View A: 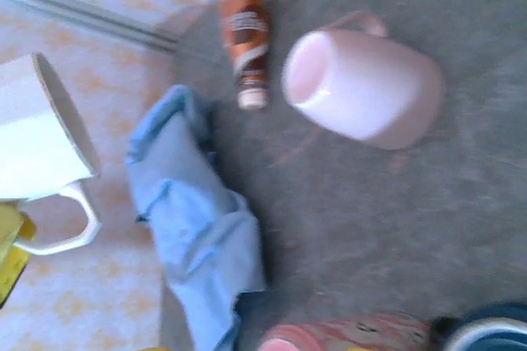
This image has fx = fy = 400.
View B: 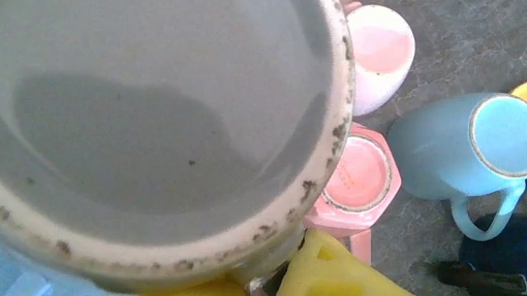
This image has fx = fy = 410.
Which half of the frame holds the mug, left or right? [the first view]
right
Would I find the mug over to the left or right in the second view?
right
